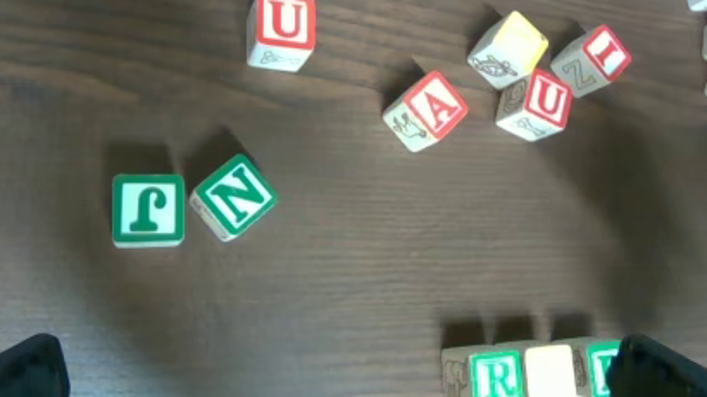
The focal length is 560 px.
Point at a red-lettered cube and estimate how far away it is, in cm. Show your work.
Position in the image: (281, 30)
Endpoints: (246, 27), (315, 36)
Size in the image = √((315 - 246)² + (36 - 27)²) = 70 px
Actual size ≈ 3.5 cm
Distance = focal length × actual size / size in the image = 560 × 3.5 / 70 = 28.0 cm
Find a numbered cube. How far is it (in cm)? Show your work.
Position in the image: (150, 195)
Endpoints: (112, 211), (183, 211)
Size in the image = 183 - 112 = 71 px
Actual size ≈ 3.0 cm
Distance = focal length × actual size / size in the image = 560 × 3.0 / 71 = 23.7 cm
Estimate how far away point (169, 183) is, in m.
0.250
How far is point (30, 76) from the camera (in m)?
0.269
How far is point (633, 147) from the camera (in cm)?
38.5
